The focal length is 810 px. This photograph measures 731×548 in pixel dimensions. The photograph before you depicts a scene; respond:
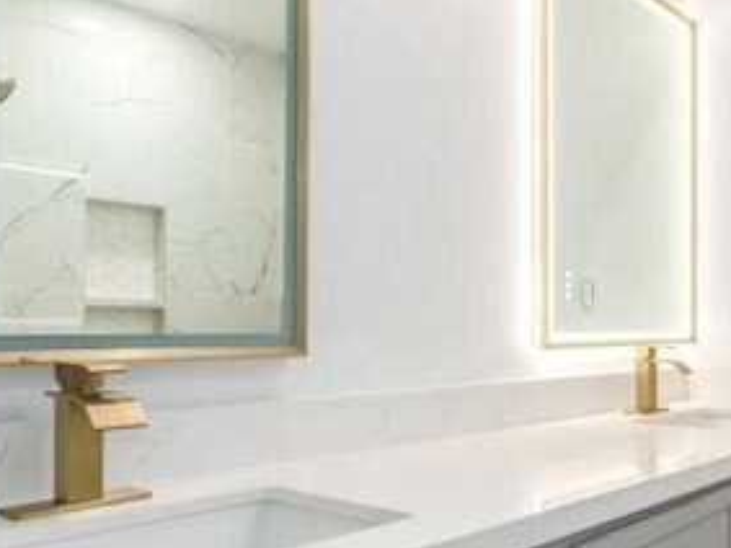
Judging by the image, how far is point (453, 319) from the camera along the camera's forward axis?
1.65 meters

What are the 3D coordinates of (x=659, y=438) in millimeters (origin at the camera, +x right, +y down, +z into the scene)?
(604, 337, 1583)

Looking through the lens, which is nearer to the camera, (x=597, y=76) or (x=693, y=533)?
(x=693, y=533)

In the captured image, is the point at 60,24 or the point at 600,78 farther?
the point at 600,78

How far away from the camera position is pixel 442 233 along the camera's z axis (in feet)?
5.36

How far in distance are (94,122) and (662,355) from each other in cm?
162

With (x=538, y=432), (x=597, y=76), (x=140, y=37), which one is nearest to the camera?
(x=140, y=37)

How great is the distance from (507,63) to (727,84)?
0.88 meters

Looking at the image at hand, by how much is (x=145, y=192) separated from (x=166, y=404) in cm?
30

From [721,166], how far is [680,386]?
660 mm

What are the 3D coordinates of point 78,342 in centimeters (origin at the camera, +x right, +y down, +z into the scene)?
(-36, 9, 113)

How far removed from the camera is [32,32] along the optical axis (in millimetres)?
1113

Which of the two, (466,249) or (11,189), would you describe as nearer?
(11,189)

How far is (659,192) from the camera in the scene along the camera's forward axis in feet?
7.23

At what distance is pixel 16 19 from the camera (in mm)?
1102

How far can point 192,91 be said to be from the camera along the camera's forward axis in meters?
1.26

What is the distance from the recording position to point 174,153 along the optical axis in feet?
4.08

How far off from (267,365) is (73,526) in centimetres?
42

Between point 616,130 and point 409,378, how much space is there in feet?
3.15

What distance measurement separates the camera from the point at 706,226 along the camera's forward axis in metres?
2.29

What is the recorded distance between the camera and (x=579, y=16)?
6.46 feet

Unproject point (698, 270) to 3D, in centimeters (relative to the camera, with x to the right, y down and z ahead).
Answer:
(99, -1, 229)

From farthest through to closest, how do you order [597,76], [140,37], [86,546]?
[597,76] > [140,37] > [86,546]
